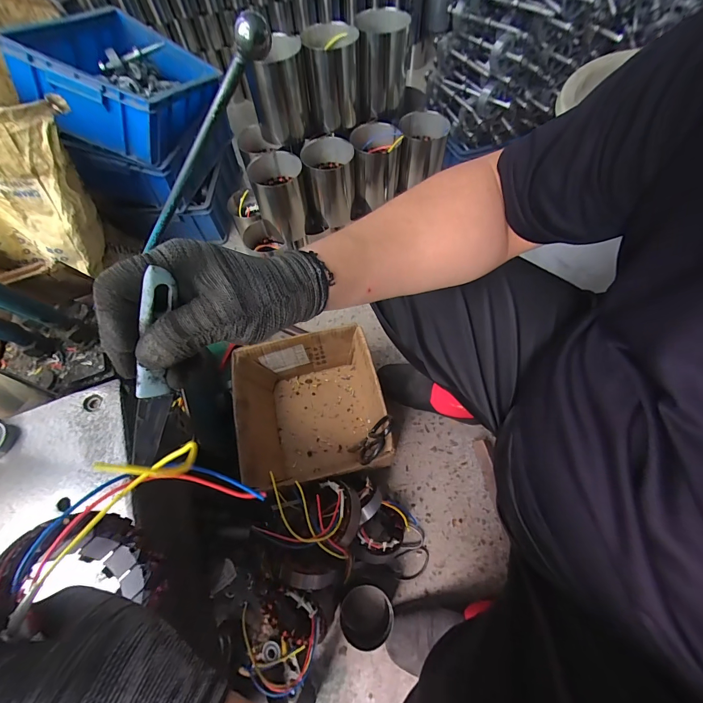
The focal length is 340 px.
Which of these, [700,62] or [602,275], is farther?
[602,275]

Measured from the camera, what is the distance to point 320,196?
848 mm

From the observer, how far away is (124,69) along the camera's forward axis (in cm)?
84.8

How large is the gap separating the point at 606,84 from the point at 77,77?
0.938m

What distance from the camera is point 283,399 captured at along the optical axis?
0.836 m

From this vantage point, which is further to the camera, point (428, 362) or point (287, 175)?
point (287, 175)

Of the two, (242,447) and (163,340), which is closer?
(163,340)

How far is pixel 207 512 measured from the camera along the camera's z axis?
641 millimetres

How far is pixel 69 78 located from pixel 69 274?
0.488m

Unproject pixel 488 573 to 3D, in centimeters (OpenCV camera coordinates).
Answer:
(26.6, 42.9, 66.5)

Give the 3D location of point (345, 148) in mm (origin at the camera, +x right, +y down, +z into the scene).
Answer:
(-15, -476, 805)

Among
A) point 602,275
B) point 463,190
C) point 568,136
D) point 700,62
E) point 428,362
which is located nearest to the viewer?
point 700,62

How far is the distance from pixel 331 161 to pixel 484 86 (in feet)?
1.678

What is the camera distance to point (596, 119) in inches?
9.83

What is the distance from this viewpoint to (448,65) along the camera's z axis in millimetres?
1012

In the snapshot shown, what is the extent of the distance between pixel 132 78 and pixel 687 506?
1279 millimetres

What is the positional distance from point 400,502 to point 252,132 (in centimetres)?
92.8

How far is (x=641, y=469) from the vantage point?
24.4cm

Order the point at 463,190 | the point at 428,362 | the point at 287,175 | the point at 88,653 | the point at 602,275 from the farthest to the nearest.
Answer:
the point at 287,175 → the point at 602,275 → the point at 428,362 → the point at 463,190 → the point at 88,653

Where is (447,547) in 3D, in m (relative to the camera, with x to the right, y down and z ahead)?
(0.193, 0.394, 0.692)

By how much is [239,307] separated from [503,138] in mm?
1207

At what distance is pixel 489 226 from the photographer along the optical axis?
1.058 ft

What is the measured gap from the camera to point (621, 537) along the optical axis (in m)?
0.241
